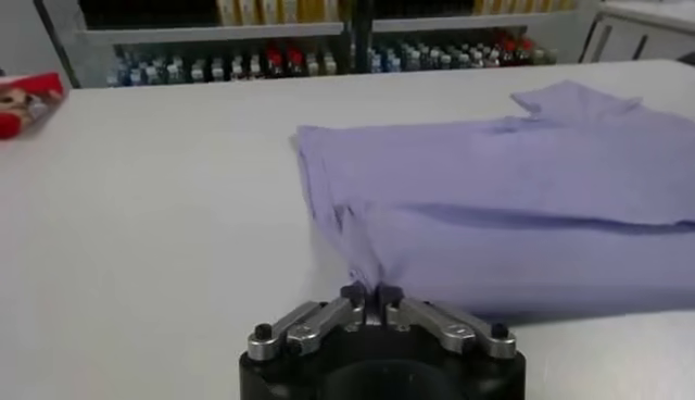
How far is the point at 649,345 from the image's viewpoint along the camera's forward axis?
236 mm

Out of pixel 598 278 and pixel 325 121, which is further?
pixel 325 121

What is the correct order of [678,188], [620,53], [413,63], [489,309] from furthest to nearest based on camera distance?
[620,53], [413,63], [678,188], [489,309]

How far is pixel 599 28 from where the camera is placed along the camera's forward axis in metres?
1.342

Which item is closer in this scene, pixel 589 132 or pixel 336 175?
pixel 336 175

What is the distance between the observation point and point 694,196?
36.4 centimetres

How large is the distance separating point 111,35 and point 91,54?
0.464 feet

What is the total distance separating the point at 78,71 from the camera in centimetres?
119.1

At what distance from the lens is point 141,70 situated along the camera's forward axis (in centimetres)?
133.1

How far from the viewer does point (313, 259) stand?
29.7cm

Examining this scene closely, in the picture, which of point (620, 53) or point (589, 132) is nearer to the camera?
point (589, 132)

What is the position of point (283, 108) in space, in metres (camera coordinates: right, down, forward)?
(-0.094, -0.144, 0.529)

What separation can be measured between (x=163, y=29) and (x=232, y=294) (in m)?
1.256

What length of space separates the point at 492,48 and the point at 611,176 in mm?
1406

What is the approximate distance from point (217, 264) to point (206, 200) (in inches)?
3.64

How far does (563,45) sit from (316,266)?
1.797m

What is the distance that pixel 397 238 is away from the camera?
295 millimetres

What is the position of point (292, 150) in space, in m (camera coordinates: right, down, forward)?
(-0.067, -0.067, 0.437)

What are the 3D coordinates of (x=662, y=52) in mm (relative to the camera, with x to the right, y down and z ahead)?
(2050, -993, 2312)

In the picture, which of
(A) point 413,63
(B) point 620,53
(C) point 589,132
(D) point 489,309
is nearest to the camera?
(D) point 489,309

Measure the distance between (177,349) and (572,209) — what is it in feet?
1.166

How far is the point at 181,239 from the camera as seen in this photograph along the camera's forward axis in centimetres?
31.2

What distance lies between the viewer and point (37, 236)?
31.2cm
